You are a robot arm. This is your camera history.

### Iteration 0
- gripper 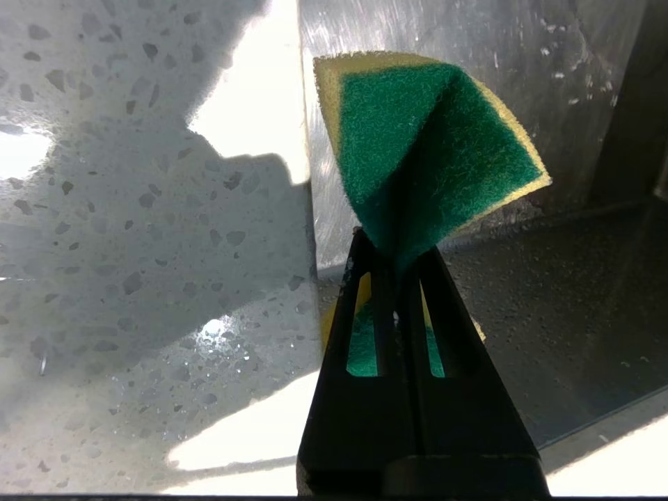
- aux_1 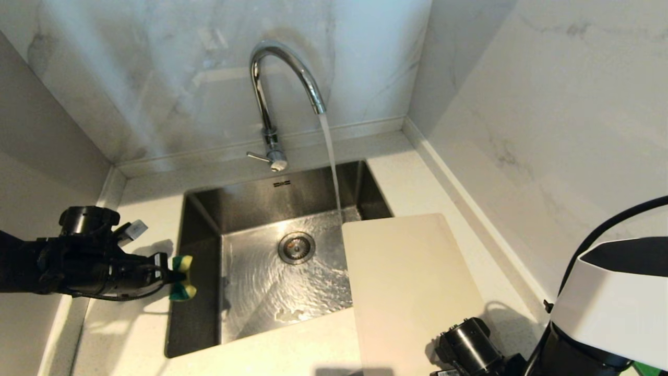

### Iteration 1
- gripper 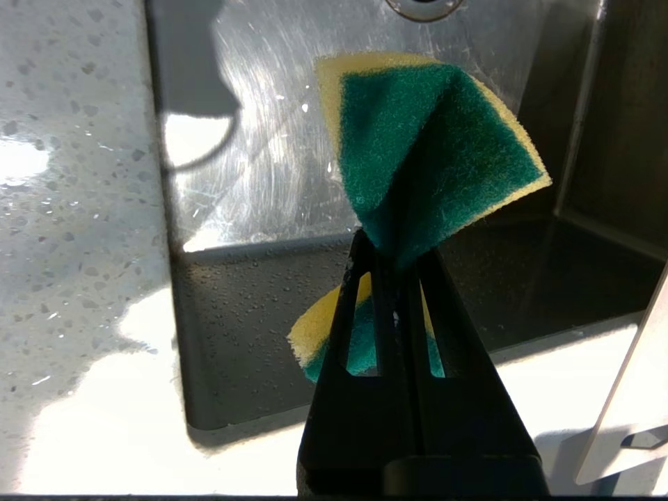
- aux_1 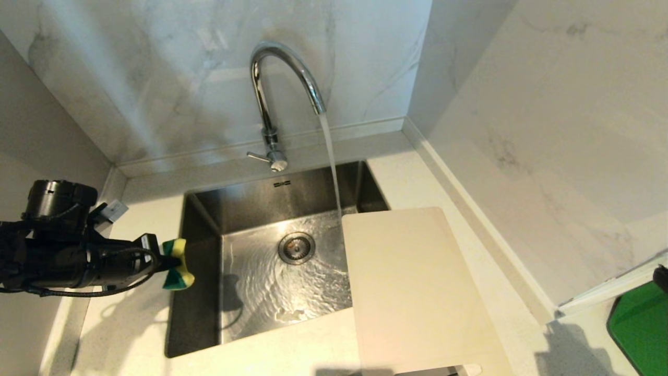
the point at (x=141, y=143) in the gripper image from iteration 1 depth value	0.161 m
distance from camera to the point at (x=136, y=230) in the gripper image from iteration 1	0.169 m
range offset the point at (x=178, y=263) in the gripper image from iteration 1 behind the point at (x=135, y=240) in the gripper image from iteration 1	0.223 m
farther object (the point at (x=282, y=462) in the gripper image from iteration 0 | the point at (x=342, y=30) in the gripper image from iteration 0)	the point at (x=342, y=30) in the gripper image from iteration 0
